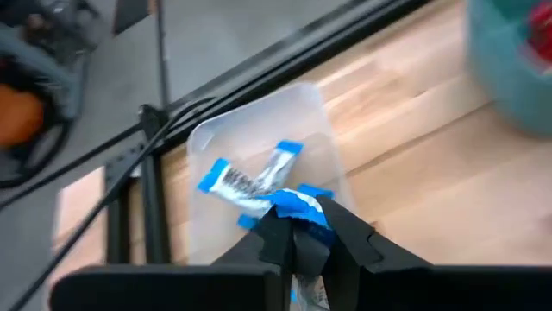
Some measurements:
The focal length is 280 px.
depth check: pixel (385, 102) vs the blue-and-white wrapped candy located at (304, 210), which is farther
Pixel (385, 102)

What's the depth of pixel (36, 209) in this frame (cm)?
184.6 cm

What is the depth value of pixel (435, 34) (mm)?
279 mm

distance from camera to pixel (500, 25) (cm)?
17.1 cm

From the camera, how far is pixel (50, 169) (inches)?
78.8 in

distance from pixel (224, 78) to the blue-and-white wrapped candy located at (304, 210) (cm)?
169.5 cm

